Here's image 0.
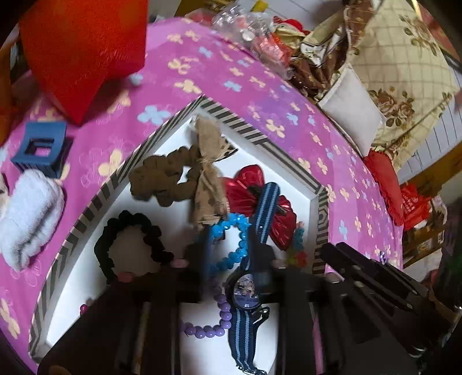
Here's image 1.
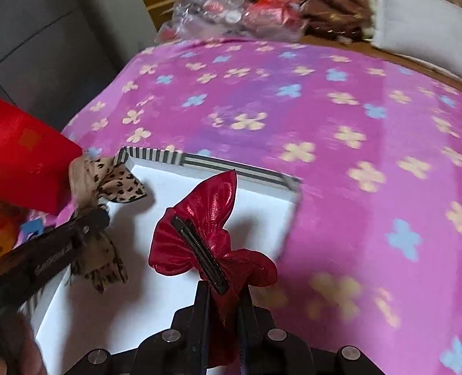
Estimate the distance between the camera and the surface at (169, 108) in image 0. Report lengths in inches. 8.3 inches or so.
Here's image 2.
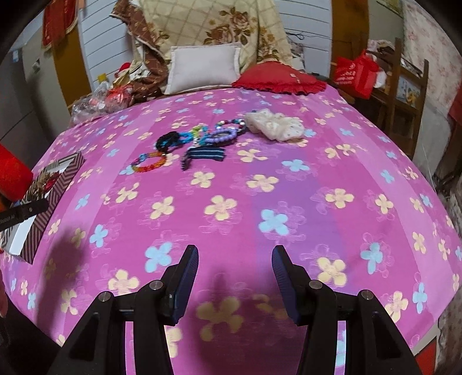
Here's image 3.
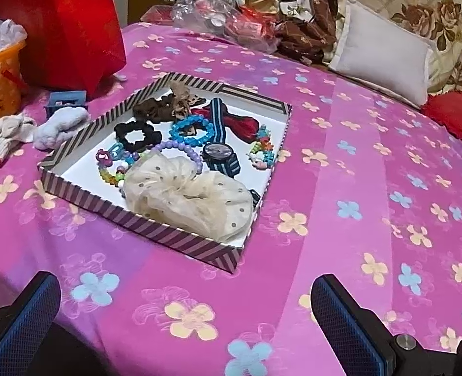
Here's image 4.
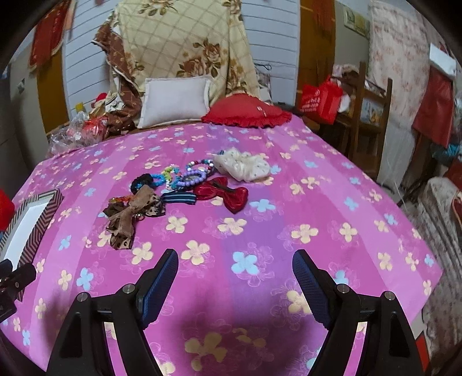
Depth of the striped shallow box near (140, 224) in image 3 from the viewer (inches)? It's about 10.1 inches away.
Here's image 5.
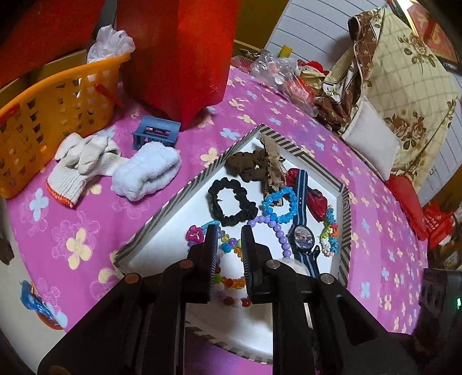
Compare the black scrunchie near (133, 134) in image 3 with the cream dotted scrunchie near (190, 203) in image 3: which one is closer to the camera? Closer: the cream dotted scrunchie
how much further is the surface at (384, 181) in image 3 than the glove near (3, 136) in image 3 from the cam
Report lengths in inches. The gap is 5.3 inches.
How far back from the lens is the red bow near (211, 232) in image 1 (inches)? It's 5.0 inches away.
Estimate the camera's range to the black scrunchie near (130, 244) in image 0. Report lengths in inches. Maybe 4.9 inches.
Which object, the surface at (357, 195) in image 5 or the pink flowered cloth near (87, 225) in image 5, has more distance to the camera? The surface at (357, 195) in image 5 lies farther out.
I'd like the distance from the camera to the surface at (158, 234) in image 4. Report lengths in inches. Approximately 10.4 inches.
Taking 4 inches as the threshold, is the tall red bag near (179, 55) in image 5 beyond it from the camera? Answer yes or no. Yes
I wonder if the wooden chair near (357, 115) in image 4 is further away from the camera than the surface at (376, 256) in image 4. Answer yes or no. Yes
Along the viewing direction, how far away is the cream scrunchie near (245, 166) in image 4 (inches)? Somewhere near 14.3 inches.
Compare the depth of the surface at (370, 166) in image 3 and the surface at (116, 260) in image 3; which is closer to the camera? The surface at (116, 260) in image 3 is closest.
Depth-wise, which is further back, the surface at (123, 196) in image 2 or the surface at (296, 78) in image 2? The farther one is the surface at (296, 78) in image 2.
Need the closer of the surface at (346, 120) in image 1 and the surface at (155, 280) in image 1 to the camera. The surface at (155, 280) in image 1 sits closer.
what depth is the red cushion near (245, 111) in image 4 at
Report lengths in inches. 26.8 inches, roughly.
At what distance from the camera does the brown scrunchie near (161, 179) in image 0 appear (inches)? Roughly 5.4 inches.
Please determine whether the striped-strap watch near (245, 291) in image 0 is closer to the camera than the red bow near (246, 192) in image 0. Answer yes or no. Yes
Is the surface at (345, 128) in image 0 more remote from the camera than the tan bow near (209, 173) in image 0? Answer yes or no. Yes
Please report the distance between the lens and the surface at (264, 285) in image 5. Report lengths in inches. Roughly 2.6 inches from the viewpoint.
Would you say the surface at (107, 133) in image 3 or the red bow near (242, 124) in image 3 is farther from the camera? The red bow near (242, 124) in image 3 is the farther one.
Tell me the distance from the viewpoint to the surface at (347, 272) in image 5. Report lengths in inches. The surface at (347, 272) in image 5 sits about 6.8 inches away.
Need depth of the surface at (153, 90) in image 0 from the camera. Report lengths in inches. Its depth is about 8.3 inches.
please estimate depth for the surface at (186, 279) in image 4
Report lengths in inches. Estimated at 8.2 inches.
